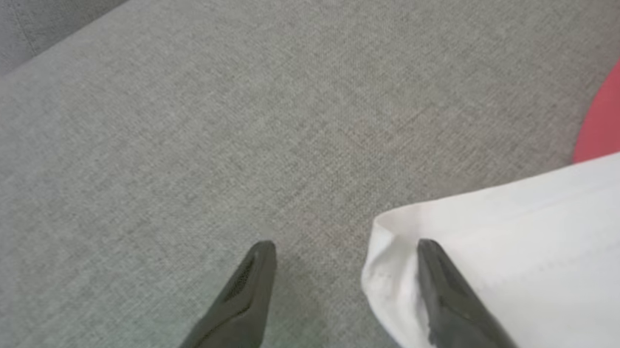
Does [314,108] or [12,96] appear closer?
[314,108]

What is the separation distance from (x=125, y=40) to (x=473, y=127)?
15.1 cm

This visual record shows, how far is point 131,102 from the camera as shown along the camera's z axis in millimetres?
148

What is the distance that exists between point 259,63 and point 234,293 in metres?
0.097

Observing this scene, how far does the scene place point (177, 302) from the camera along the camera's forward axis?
4.12 inches

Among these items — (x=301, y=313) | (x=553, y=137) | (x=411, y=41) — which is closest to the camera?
(x=301, y=313)

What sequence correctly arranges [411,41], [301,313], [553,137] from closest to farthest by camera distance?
[301,313]
[553,137]
[411,41]

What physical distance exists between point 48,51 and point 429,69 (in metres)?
0.167

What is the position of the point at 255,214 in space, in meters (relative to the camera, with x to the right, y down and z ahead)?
(-0.017, 0.013, 0.116)

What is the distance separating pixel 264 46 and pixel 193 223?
79 mm

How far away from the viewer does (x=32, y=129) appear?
0.149 m

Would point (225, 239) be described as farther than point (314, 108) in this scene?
No

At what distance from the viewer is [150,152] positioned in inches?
5.27

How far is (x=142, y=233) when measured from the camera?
11.7 centimetres

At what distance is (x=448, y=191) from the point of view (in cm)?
11.3

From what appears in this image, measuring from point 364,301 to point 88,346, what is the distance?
80 millimetres

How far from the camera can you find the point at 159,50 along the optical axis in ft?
0.537

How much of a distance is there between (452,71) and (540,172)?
0.050 m

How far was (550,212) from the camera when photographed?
3.85 inches

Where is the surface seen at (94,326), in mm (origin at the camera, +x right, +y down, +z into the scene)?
(-62, 44, 104)

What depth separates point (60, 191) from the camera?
0.427 feet

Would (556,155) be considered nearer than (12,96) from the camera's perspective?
Yes

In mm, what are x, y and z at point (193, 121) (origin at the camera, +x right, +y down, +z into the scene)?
(-42, -19, 139)
